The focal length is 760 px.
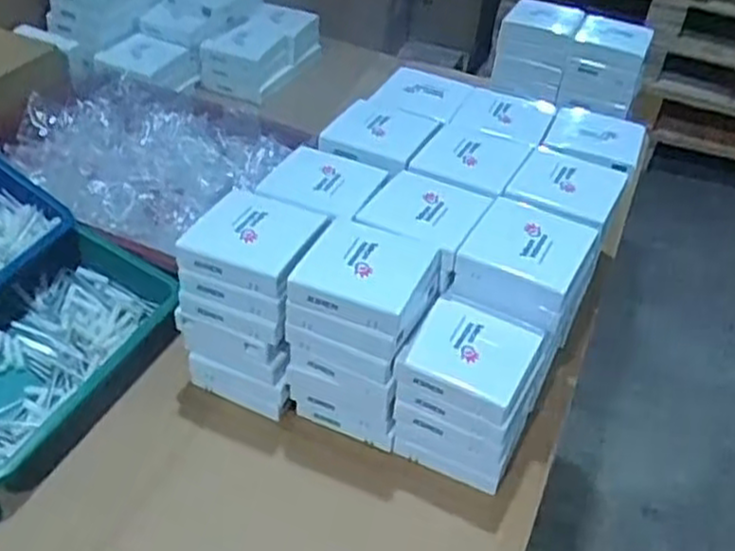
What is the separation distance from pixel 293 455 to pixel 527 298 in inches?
8.44

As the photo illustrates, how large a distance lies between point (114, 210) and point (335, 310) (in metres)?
0.334

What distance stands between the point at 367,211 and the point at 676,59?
145.9 cm

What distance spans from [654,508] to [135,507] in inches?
47.38

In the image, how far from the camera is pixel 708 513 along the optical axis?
148.2 cm

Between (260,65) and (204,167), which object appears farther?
(260,65)

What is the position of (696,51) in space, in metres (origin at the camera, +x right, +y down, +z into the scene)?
(0.777, -0.529, 1.788)

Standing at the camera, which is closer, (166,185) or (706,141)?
(166,185)

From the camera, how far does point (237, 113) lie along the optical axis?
82.8 centimetres

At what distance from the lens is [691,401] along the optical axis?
1.679 metres

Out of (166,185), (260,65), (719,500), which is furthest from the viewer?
(719,500)

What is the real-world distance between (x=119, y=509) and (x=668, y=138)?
1.882 metres

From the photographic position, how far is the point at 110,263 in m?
0.682

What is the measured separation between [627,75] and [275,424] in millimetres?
585

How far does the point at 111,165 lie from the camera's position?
0.793 m

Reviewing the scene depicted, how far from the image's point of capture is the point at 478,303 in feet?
1.873

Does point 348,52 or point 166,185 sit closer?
point 166,185

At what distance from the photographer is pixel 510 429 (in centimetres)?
52.6

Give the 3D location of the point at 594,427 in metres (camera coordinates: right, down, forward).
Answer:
(0.477, 0.319, 1.592)

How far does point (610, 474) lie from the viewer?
150.3cm

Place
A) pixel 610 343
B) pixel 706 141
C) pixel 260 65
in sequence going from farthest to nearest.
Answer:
pixel 706 141 > pixel 610 343 > pixel 260 65

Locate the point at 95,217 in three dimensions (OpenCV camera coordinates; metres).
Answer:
(-0.264, -0.056, 0.735)

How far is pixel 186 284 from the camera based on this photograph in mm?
565
